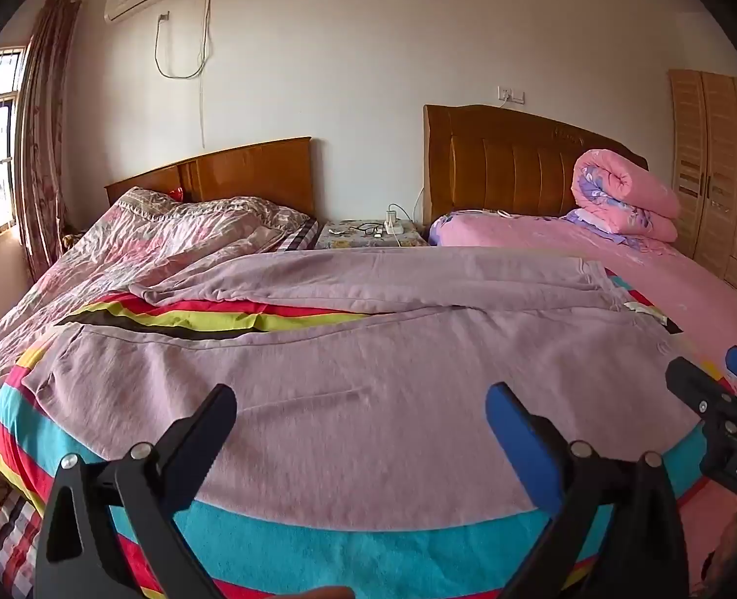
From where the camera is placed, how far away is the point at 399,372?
28.6 centimetres

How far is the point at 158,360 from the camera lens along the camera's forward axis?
0.906ft

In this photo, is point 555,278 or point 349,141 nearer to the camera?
point 555,278

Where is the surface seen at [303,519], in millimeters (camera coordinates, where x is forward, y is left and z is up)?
(159, 42, -147)

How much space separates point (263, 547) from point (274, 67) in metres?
1.838

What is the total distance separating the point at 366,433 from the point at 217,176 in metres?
1.693

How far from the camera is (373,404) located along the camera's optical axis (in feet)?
0.820

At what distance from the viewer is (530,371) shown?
273 mm

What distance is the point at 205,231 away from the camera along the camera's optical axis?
1.197 metres

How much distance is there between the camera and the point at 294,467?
195 mm

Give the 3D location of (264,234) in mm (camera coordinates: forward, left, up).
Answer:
(1260, 455, 287)

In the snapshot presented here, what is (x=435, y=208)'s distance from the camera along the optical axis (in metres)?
1.471

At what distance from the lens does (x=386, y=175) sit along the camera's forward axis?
1538mm

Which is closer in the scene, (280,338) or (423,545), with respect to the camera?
(423,545)

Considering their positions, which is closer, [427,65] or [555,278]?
[555,278]

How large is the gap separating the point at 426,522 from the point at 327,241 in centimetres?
127.1

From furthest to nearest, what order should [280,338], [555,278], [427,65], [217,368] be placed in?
[427,65] → [555,278] → [280,338] → [217,368]

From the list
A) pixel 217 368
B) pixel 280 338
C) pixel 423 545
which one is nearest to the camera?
pixel 423 545

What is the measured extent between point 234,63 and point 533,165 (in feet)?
5.750

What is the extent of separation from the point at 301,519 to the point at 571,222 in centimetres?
168.7

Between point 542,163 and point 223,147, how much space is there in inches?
70.40

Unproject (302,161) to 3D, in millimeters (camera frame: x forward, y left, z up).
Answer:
(1451, 343, 726)

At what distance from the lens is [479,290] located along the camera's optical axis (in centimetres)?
39.4
